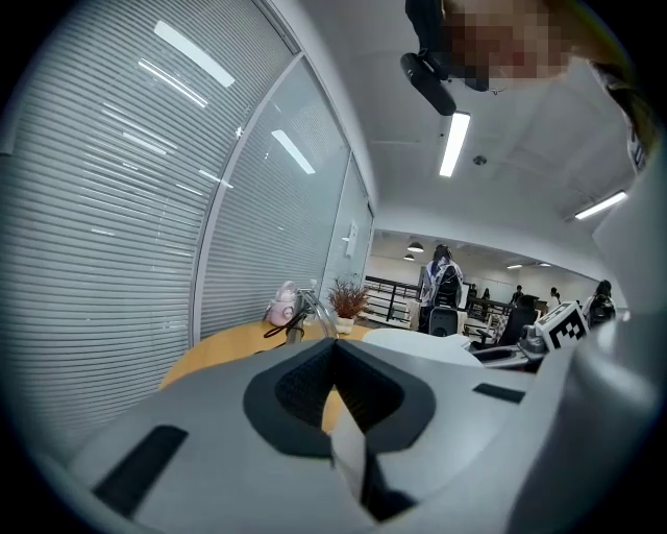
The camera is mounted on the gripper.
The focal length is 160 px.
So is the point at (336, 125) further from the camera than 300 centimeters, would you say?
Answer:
No.
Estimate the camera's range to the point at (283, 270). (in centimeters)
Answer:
About 94.8 centimeters.
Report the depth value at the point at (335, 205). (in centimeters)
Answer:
It's roughly 142.4 centimeters from the lens.
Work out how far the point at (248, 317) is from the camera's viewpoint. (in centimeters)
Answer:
Roughly 74.7 centimeters from the viewpoint.
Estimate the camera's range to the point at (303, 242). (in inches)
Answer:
The depth is 42.7 inches.
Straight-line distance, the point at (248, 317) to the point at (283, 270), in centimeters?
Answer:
Close to 34.5 centimeters.
